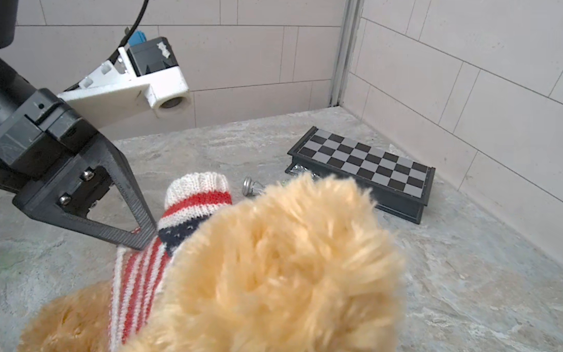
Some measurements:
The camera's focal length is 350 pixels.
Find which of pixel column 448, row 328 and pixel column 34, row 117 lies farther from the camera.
Pixel column 448, row 328
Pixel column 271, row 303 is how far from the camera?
About 7.9 cm
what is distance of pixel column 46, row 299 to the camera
About 38.9 cm
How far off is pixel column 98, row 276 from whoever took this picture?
About 41.9 cm
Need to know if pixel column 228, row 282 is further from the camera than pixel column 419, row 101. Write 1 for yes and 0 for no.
0
